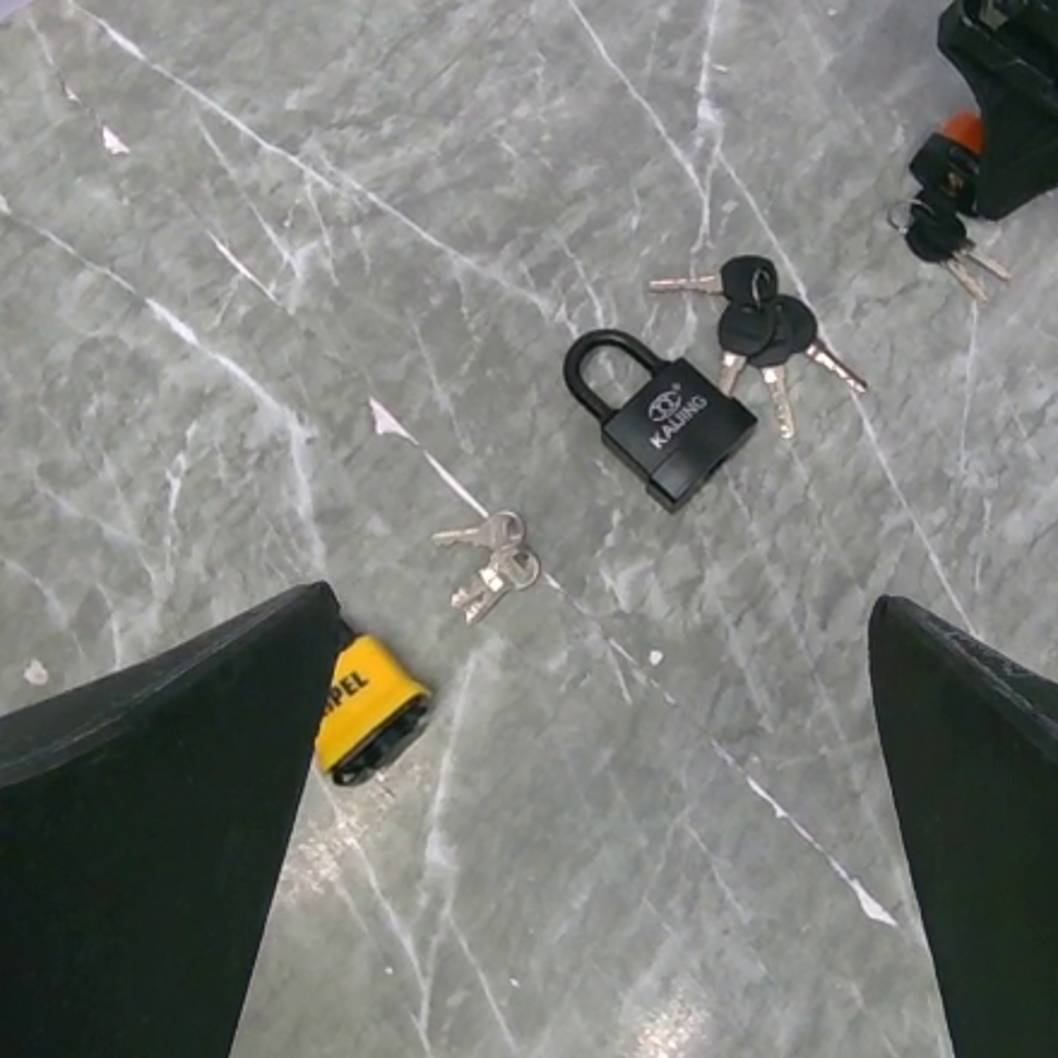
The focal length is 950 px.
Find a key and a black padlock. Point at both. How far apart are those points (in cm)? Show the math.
Key: pixel (510, 568), depth ≈ 41.7 cm
Black padlock: pixel (676, 429), depth ≈ 41.5 cm
Offset in the image plane ≈ 9.6 cm
Depth offset = 41.7 - 41.5 = 0.2 cm
Total distance = √(offset in the image plane² + depth offset²) = √(9.6² + 0.2²) = 9.6 cm
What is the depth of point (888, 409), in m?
0.459
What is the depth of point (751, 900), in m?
0.393
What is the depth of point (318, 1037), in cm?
36.2
